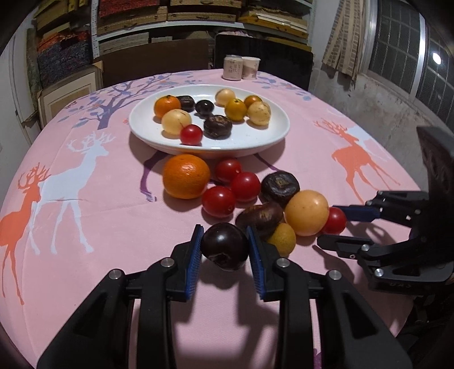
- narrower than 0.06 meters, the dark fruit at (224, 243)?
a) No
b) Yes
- b)
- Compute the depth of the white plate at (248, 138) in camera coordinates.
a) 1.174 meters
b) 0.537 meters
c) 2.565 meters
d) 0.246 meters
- d)
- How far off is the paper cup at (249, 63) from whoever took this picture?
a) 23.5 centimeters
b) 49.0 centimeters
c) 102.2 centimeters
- b)
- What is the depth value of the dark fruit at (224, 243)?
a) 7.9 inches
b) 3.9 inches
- b)
